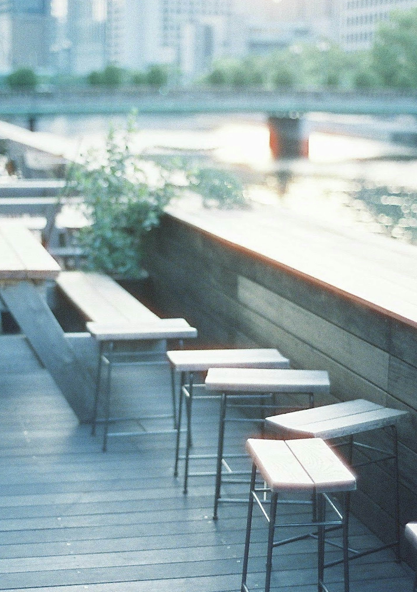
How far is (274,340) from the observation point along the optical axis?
179 inches

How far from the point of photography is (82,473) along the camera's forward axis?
396cm

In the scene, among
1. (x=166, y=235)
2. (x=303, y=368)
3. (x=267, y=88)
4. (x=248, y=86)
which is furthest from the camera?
(x=248, y=86)

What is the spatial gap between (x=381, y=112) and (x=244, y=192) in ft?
142

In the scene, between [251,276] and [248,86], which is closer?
[251,276]

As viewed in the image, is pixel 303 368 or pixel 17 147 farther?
pixel 17 147

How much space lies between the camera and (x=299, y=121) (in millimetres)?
50157

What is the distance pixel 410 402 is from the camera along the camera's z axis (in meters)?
3.17

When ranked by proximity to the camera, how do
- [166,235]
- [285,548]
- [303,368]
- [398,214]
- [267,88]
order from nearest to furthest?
[285,548], [303,368], [166,235], [398,214], [267,88]

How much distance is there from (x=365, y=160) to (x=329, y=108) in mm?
6814

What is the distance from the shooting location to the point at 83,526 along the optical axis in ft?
11.2

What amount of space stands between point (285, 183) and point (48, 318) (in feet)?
29.9

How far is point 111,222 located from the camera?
243 inches

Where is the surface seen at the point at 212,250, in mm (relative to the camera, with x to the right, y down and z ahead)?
(23, -248, 5463)

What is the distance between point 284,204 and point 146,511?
14.2 feet

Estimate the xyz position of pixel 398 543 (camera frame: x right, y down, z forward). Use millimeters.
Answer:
(617, 801, 3189)

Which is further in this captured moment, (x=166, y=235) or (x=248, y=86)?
(x=248, y=86)

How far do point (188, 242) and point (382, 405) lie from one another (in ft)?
8.90

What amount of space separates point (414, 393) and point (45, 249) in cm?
323

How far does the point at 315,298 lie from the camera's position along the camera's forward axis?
13.1ft

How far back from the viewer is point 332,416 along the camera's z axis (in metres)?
3.15

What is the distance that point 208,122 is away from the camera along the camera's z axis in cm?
7318

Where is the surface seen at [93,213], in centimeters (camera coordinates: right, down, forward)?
(-71, -51, 619)
